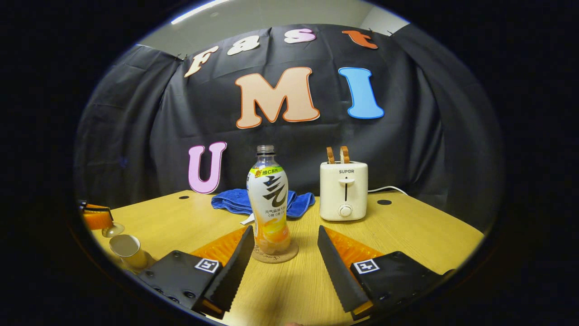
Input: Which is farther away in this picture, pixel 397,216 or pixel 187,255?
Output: Pixel 397,216.
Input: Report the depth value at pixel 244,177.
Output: About 67.5 centimeters.
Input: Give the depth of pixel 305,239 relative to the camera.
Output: About 28.3 centimeters.
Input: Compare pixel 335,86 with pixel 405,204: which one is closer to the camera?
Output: Pixel 405,204.
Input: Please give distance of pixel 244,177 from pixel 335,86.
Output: About 64.0 centimeters.
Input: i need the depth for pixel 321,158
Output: About 58.9 centimeters.
